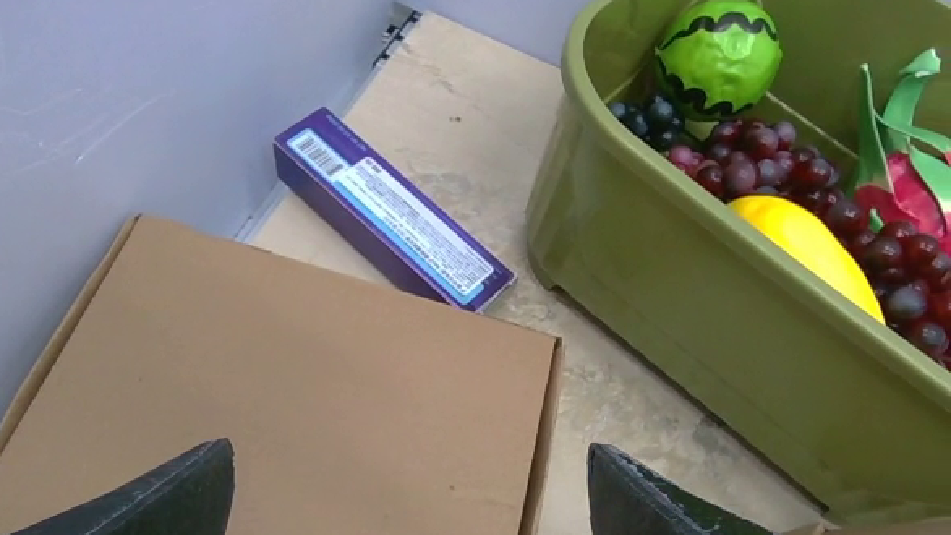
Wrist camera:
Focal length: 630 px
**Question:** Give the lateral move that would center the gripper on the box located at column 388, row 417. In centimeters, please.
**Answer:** 2.0 centimeters to the left

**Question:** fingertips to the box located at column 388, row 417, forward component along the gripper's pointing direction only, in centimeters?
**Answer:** approximately 11.5 centimeters

